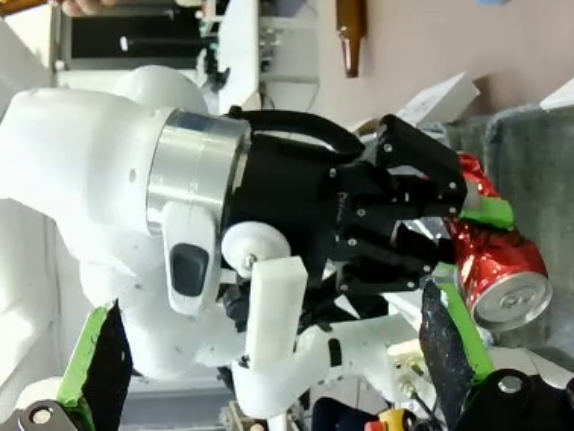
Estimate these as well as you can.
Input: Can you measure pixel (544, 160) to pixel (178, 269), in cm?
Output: 35.7 centimeters.
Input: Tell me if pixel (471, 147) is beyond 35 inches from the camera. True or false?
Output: False.
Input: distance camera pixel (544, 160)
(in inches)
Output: 19.2 inches.
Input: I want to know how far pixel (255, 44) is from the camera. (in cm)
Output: 209.9 centimeters.
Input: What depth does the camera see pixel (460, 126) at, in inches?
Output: 21.7 inches.
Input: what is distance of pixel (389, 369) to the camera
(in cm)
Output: 107.6 centimeters.
